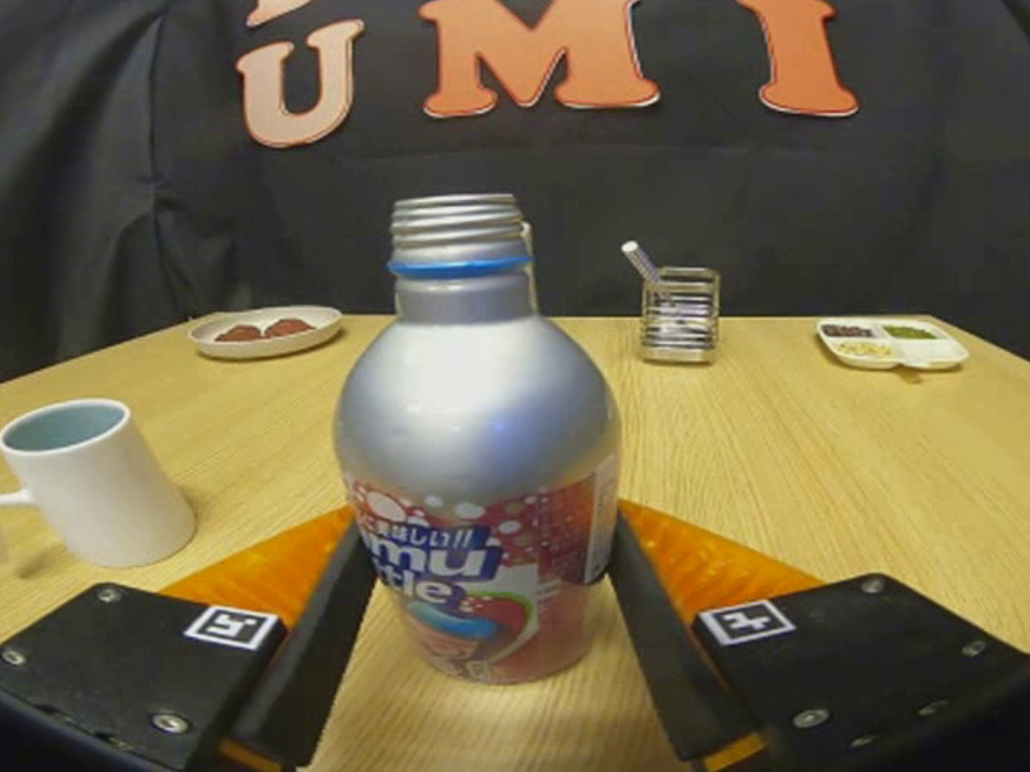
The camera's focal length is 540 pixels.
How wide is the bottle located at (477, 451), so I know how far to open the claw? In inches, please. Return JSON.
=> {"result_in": 2.4}
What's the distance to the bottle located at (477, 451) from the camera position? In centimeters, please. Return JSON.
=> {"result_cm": 9.7}
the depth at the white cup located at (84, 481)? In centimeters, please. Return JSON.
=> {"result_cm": 17.1}
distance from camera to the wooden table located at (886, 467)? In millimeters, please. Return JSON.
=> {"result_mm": 250}
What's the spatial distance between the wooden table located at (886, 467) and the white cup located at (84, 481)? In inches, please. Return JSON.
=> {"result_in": 16.8}
